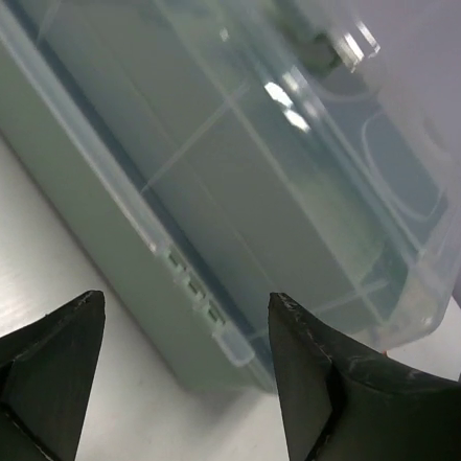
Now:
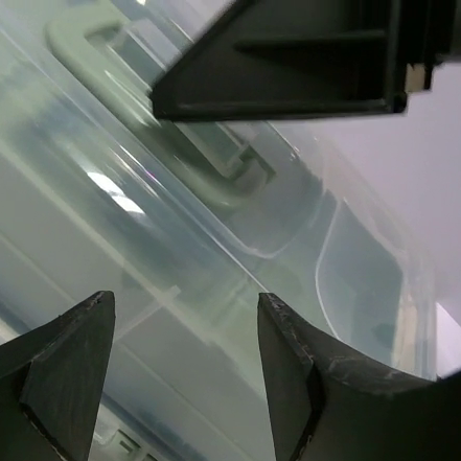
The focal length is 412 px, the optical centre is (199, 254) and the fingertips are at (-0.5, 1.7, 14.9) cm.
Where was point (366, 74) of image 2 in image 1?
out of view
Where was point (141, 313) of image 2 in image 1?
[211, 117]
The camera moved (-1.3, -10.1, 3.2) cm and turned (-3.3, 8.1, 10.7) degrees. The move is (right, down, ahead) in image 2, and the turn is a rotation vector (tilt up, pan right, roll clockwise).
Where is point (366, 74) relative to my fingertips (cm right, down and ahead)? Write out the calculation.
Match in image 1: out of view, so can't triangulate
Depth by eye ≈ 13.5 cm
Right of the camera = (x - centre x) * depth / focal length = (366 - 199) * 13.5 / 412 = 5.5 cm
Down from the camera = (y - centre y) * depth / focal length = (74 - 254) * 13.5 / 412 = -5.9 cm
Offset = (right, down, depth) - fingertips = (5.5, -5.9, 13.5) - (-0.5, 1.7, 14.9) = (6.0, -7.6, -1.4) cm
Between the fingers? no
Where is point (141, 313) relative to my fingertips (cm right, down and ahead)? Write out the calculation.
Match in image 1: (211, 117)
Lens distortion: small
Corrected for the turn = (211, 117) rotated by (3.3, -8.1, -10.7) degrees = (124, 94)
Shift in y = 94 - 313 = -219 px
Pixels from centre = 94 - 254 = -160 px
Depth = (focal length * move down - pixels from centre * move ahead) / shift = (412 * (-10.1) - (-160) * 3.2) / (-219) = (-4161.2 - (-512)) / (-219) = -3649.2 / (-219) = 16.7 cm
Right of the camera = (x - centre x) * depth / focal length = (141 - 199) * 16.7 / 412 = -2.4 cm
Down from the camera = (y - centre y) * depth / focal length = (313 - 254) * 16.7 / 412 = 2.4 cm
Offset = (right, down, depth) - fingertips = (-2.4, 2.4, 16.7) - (-0.5, 1.7, 14.9) = (-1.9, 0.7, 1.8) cm
Between the fingers? maybe
